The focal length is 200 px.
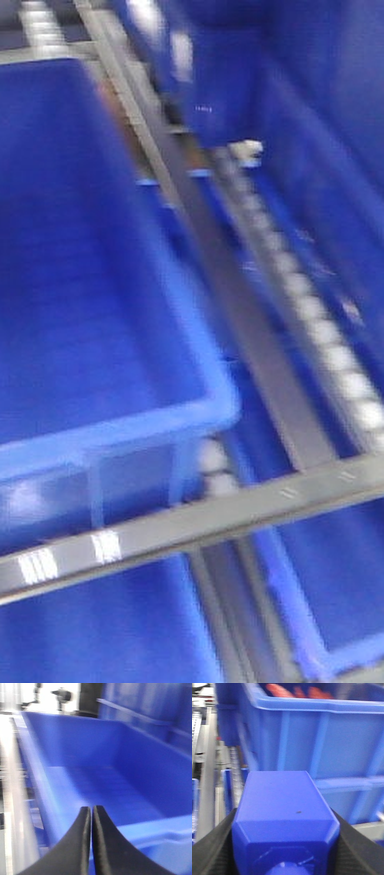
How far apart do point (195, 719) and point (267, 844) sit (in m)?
1.095

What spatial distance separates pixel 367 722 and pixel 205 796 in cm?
43.9

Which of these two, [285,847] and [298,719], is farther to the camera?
[298,719]

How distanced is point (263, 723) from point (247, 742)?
7.30 inches

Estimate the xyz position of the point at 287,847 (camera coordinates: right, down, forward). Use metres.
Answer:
(0.000, 0.026, 0.077)

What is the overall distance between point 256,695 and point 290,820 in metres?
0.253

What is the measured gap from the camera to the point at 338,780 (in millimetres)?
420

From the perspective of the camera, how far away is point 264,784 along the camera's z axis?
0.399 ft

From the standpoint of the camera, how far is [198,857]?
68 millimetres

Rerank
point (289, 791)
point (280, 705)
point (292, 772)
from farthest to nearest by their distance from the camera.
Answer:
point (280, 705)
point (292, 772)
point (289, 791)

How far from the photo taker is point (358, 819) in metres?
0.553

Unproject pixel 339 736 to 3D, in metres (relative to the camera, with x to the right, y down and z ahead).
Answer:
(0.091, -0.076, 0.353)

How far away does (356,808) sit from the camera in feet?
1.640

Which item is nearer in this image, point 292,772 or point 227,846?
point 227,846

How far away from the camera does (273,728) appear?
1.025 feet

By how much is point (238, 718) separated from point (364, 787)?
1.496 ft

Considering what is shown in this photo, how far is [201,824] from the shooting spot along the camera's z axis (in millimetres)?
463

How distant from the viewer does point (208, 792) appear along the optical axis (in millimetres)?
560

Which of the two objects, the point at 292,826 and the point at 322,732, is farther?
the point at 322,732

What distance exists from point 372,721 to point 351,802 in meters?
0.203

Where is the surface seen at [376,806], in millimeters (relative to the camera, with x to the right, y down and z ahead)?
(230, 72, 531)

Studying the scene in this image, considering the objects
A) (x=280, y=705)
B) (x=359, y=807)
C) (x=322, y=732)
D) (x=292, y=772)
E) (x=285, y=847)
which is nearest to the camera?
(x=285, y=847)

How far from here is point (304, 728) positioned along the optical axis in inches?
12.79
